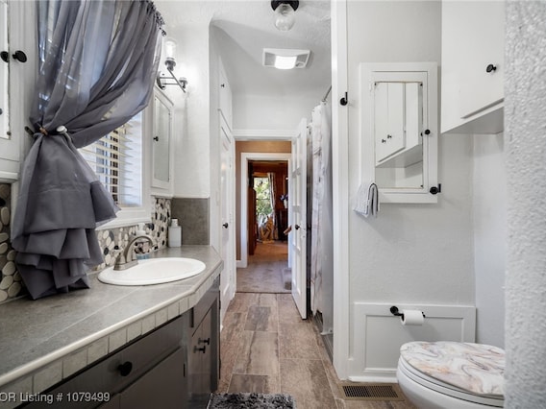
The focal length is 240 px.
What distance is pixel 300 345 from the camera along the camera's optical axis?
1.98 m

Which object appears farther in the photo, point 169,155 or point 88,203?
point 169,155

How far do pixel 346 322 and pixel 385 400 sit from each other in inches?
18.4

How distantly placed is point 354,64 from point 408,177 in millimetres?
833

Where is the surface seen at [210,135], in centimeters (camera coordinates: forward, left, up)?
(196, 52, 57)

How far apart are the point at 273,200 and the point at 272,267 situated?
3.72 m

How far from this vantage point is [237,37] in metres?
2.19

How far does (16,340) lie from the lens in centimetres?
55

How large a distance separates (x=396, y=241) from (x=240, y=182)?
321 centimetres

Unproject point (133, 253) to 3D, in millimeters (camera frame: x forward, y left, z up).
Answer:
(1228, 733, -258)

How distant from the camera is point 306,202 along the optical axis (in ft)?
8.20

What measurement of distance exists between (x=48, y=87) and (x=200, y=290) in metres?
0.94

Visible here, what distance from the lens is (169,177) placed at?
1.82 metres

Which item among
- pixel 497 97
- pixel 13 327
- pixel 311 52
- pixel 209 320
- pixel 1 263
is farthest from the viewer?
pixel 311 52

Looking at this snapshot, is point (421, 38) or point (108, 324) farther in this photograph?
point (421, 38)

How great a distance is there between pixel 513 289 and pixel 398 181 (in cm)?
143

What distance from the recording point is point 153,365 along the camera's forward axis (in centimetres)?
76

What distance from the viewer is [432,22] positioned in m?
1.62

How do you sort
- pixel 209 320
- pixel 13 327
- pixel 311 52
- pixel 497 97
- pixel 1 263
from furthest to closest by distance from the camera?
1. pixel 311 52
2. pixel 209 320
3. pixel 497 97
4. pixel 1 263
5. pixel 13 327

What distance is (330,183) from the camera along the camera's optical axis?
202cm

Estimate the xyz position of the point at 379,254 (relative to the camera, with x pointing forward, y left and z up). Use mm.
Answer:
(1605, -706, -336)

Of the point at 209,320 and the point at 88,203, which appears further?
the point at 209,320

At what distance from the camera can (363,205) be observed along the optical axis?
1.48 metres
